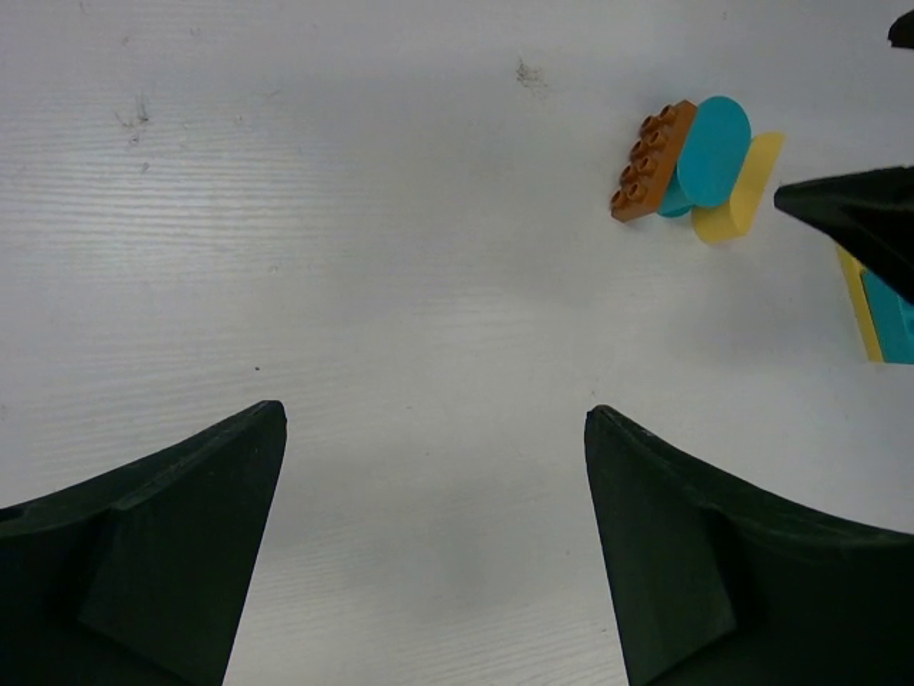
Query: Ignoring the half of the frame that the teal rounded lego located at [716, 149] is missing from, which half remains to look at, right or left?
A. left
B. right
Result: B. right
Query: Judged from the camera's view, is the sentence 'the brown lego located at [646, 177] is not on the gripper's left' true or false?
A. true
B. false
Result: A. true
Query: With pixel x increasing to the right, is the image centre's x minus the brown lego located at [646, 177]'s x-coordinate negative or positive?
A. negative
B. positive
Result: A. negative
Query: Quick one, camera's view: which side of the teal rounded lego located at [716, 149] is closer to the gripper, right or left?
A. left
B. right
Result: A. left
